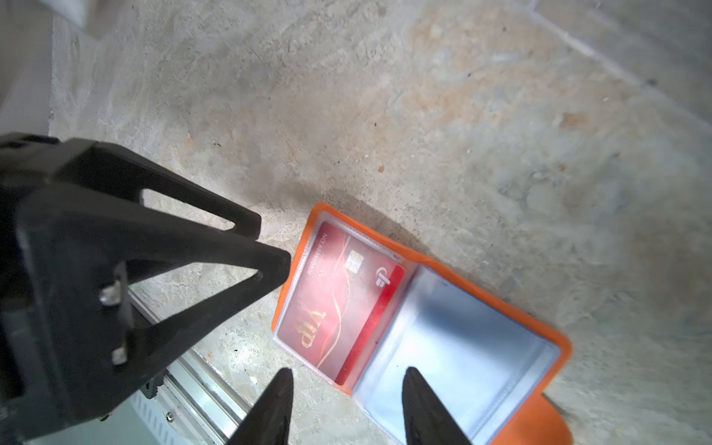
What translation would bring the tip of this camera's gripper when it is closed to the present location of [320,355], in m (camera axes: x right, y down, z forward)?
(-0.014, 0.019, 0.067)

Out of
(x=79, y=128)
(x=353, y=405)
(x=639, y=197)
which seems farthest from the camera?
(x=79, y=128)

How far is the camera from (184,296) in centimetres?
25.0

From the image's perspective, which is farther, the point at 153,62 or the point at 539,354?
the point at 153,62

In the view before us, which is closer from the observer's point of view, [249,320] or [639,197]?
[639,197]

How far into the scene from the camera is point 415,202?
0.143 metres

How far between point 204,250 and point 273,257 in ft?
0.099

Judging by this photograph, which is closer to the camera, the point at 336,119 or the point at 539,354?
the point at 539,354

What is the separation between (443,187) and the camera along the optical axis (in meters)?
0.135

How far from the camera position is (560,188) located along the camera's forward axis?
0.113 m

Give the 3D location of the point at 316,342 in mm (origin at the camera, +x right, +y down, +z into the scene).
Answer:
(-18, 62, 161)

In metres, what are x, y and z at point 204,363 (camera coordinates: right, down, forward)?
(-0.137, 0.114, 0.246)

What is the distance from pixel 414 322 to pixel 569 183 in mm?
95

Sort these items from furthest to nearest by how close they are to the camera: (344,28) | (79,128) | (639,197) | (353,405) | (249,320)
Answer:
1. (79,128)
2. (249,320)
3. (353,405)
4. (344,28)
5. (639,197)

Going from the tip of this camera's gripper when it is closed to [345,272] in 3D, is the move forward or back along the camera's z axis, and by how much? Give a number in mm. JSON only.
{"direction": "forward", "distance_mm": 52}

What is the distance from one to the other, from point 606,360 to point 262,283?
159mm

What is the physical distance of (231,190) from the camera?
0.208 meters

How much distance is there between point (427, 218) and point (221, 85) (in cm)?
19.1

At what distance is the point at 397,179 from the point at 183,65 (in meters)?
0.220

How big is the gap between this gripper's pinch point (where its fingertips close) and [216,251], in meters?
0.066

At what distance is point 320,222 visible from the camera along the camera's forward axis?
148 mm

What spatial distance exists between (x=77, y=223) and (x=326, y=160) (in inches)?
4.97

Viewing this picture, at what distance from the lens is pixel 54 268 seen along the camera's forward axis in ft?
0.198

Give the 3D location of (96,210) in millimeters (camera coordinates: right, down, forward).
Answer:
(-63, -7, 64)

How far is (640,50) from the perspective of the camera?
0.099 m

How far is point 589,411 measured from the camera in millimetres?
116

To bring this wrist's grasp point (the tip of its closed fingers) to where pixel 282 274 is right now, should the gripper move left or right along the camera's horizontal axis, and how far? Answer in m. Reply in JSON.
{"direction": "left", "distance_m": 0.028}
